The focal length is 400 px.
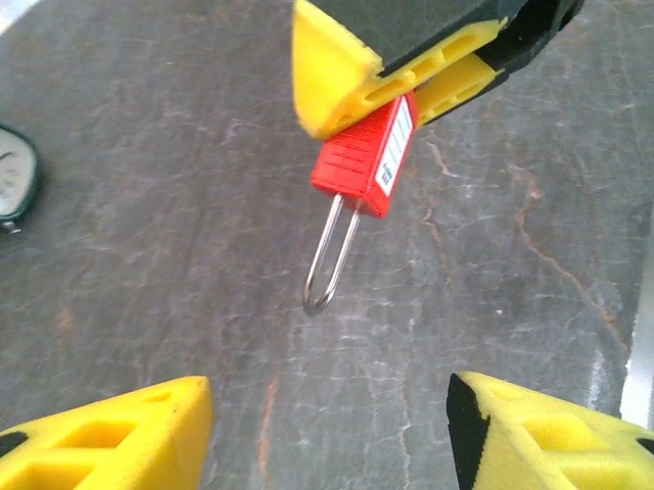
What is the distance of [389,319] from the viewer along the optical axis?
0.27 metres

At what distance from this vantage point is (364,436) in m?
0.23

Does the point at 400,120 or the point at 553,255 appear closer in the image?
the point at 400,120

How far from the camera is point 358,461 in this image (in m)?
0.23

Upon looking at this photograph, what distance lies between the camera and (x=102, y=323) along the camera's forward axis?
29.1 centimetres

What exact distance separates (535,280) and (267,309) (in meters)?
0.18

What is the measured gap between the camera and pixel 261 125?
361 millimetres

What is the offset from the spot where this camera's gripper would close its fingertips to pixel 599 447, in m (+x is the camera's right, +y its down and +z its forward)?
(0.041, -0.004, -0.032)

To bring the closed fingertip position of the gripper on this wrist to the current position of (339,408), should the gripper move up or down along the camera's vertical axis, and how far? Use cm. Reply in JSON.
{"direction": "down", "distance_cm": 6.5}

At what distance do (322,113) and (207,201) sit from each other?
0.22 meters

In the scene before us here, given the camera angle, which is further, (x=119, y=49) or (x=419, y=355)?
(x=119, y=49)

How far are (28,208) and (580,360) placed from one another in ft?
1.45

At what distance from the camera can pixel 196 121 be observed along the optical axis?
0.37m

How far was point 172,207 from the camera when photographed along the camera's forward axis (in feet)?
1.09

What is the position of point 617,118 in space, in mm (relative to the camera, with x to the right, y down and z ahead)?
(232, -100, 313)

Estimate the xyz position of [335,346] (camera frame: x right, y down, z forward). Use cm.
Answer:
(0.9, 6.5, 26.2)

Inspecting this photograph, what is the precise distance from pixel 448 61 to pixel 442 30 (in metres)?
0.02

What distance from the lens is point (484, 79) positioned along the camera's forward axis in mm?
153

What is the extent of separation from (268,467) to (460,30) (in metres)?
0.24

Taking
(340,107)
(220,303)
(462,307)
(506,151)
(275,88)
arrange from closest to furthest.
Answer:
(340,107) < (462,307) < (220,303) < (506,151) < (275,88)

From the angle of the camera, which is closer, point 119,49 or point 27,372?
point 27,372

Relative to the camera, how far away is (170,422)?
73 mm

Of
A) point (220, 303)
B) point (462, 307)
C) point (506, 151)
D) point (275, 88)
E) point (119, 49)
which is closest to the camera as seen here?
point (462, 307)

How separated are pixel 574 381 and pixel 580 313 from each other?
4.3cm

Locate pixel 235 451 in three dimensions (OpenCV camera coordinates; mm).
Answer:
(-52, 124, 241)

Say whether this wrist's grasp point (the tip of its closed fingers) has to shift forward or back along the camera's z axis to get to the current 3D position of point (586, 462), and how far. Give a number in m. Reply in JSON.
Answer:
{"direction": "back", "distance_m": 0.037}

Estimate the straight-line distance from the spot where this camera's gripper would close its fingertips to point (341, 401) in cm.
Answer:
16.4
